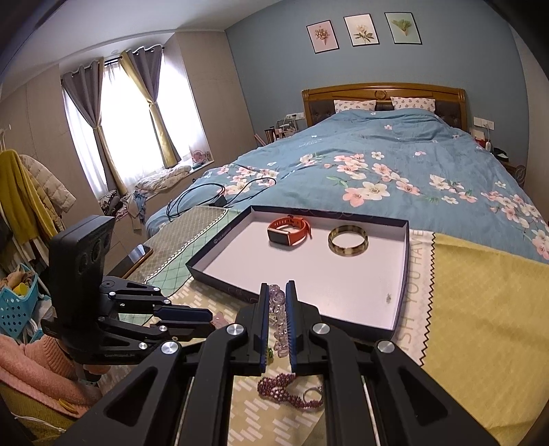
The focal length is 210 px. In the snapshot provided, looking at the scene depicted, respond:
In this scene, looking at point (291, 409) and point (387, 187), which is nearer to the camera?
point (291, 409)

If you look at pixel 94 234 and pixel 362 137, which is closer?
pixel 94 234

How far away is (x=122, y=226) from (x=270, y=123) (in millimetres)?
2208

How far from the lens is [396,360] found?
5.6 centimetres

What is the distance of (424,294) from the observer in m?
0.20

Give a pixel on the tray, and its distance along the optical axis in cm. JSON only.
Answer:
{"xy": [403, 274], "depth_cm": 21.3}

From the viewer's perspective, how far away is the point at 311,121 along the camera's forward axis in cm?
212.4

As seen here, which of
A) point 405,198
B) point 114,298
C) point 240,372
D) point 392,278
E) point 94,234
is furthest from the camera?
point 405,198

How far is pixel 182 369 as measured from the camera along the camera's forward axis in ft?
0.20

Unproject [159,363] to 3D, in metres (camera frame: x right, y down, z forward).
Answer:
(-0.040, 0.043, 0.055)

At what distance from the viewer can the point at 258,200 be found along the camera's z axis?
0.64 m

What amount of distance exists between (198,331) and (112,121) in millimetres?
2638

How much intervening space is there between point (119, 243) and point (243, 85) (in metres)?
2.54

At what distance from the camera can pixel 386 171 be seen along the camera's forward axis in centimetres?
67.0

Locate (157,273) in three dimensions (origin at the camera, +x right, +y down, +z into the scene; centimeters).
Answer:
(-22.6, 6.8, 35.5)

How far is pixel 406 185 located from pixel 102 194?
8.119 feet

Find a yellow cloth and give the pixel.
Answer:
(480, 309)

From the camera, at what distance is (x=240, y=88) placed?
7.811 ft

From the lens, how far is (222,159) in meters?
2.50
